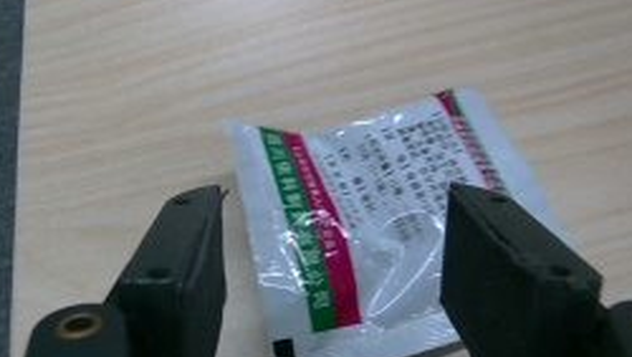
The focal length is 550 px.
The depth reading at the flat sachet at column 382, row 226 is 142 millimeters.
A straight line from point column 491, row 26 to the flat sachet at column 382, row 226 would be 86 millimeters long.
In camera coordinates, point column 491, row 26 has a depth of 185 millimeters.
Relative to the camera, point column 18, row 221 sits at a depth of 154 millimeters.
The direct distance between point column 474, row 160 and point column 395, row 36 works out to 55 millimeters.
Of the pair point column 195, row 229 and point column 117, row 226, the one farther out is point column 117, row 226.
